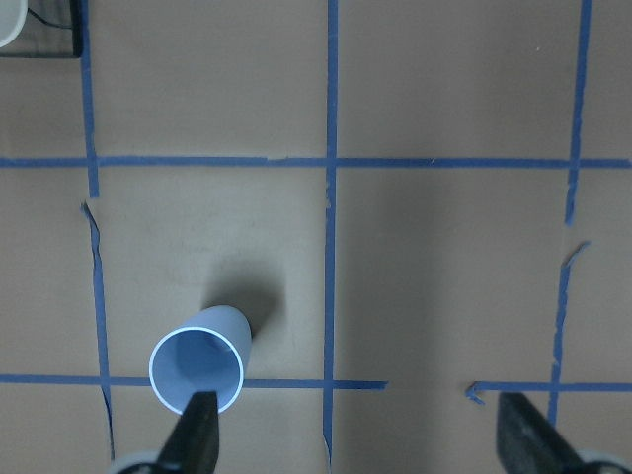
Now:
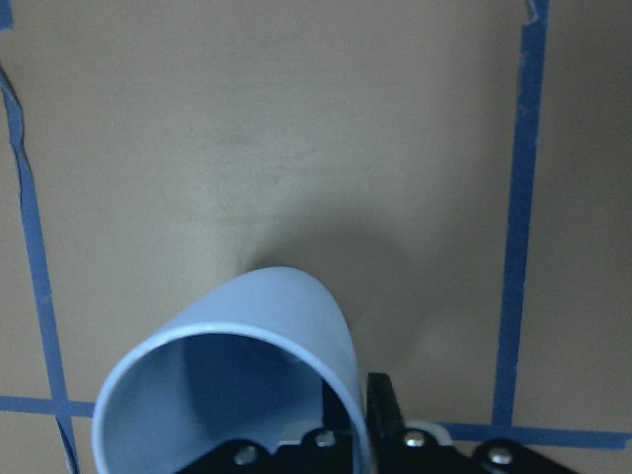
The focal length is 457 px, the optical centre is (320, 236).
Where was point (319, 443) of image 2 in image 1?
on the gripper
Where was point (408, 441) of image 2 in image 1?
on the gripper
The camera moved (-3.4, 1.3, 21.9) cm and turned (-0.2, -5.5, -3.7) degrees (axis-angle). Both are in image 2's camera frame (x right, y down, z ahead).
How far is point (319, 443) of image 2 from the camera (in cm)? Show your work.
Same point in image 1: it moves with the camera, so can't triangulate
Estimated depth ≈ 11.1 cm
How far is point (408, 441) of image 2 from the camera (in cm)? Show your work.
Same point in image 1: it moves with the camera, so can't triangulate
Estimated depth ≈ 11.2 cm
